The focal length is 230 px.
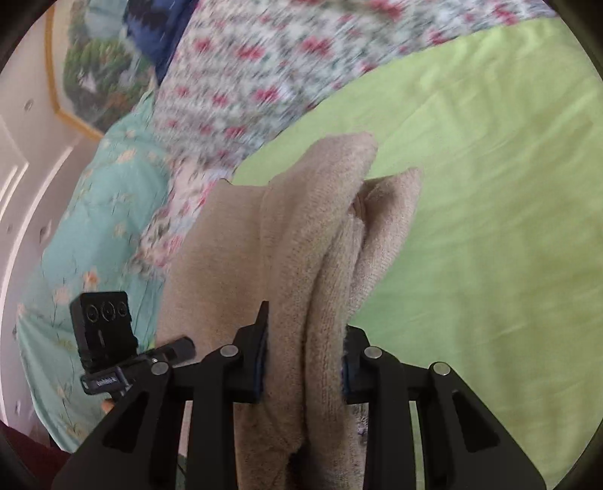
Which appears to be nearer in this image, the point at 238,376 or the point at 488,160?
the point at 238,376

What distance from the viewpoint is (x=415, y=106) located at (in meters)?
0.207

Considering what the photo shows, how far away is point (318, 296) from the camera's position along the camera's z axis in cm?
8.4

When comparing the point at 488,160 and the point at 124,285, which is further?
the point at 124,285

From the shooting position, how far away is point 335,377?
6.9 cm

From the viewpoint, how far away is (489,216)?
0.418 ft

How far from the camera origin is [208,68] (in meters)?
0.341

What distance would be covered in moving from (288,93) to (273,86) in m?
0.033

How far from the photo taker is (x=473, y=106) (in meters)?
0.148

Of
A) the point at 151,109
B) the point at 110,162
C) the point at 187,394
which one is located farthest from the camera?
the point at 151,109

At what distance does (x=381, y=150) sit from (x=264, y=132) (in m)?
0.359

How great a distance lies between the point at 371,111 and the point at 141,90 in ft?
3.313

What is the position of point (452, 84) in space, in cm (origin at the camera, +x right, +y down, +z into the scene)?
(17.4, -18.6, 16.9)

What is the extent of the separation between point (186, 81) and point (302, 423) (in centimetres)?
60.4

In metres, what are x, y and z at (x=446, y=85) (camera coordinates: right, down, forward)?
(0.169, -0.188, 0.176)

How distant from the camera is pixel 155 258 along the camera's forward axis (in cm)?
60.5

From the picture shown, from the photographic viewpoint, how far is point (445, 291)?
0.446 feet

